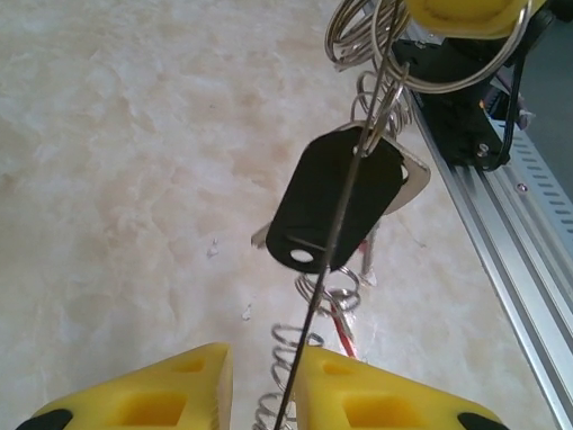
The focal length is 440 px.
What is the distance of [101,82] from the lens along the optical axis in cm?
38.3

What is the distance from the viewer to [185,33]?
0.46 meters

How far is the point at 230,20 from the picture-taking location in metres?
0.49

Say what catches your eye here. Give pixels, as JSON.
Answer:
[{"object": "black-headed key", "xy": [338, 207]}]

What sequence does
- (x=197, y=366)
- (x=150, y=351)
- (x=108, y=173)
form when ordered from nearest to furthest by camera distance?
1. (x=197, y=366)
2. (x=150, y=351)
3. (x=108, y=173)

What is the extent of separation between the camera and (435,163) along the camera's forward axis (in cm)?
42.5

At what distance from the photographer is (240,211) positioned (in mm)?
335

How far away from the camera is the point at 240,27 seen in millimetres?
489

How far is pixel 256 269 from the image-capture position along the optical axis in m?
0.31

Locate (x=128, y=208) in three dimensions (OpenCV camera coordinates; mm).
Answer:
(-113, -4, 312)

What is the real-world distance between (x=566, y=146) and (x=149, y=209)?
0.45 meters

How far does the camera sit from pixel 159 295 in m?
0.28

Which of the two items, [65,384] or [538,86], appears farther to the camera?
[538,86]

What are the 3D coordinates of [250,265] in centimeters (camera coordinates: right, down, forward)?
(-2.5, 3.5, 30.8)

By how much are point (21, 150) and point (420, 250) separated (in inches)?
12.39

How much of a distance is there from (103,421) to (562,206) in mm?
467

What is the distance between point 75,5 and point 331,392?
1.646 feet

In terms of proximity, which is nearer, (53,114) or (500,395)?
(500,395)
